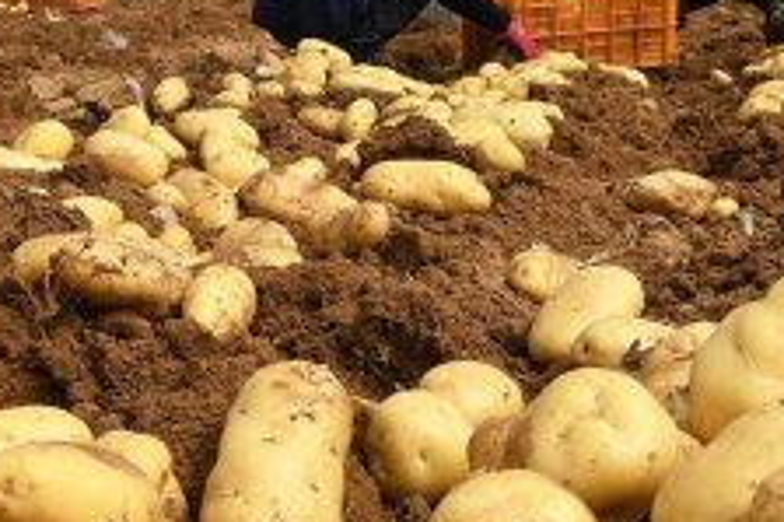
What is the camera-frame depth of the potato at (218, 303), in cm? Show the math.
Opposite edges: (220, 262), (221, 343)
Actual size across the view ≈ 16.5 cm
Size in pixels = sqrt((221 - 220)^2 + (343 - 262)^2) = 81 px
Focal length ≈ 1660 px
Depth = focal length * actual size / size in pixels = 1660 * 16.5 / 81 = 338.1 cm
